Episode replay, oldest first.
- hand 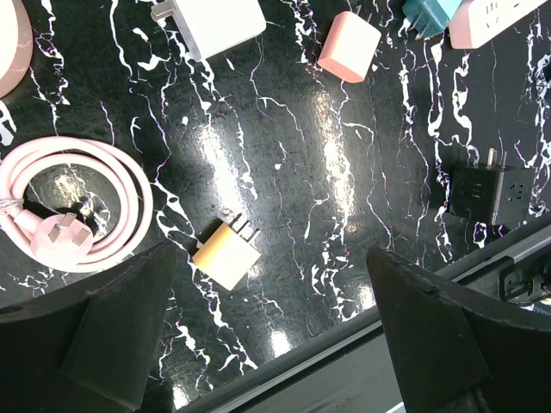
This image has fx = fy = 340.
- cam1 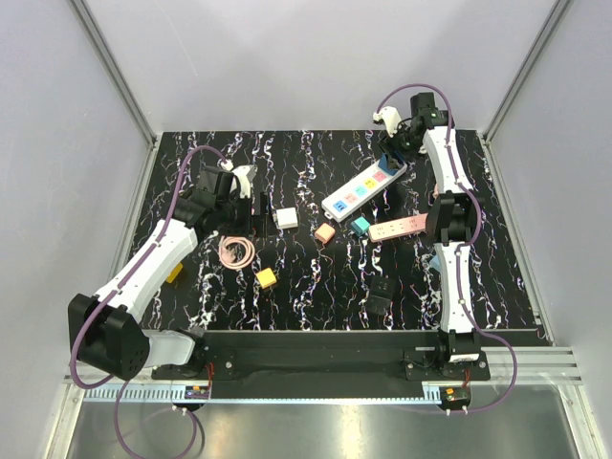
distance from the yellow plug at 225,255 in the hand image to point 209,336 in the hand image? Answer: 96 mm.
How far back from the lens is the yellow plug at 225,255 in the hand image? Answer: 281 mm.
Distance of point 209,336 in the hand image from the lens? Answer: 322 mm.
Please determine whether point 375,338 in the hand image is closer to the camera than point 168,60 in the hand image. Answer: No.
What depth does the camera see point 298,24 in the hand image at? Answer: 287 mm.
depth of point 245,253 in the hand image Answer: 288 mm.
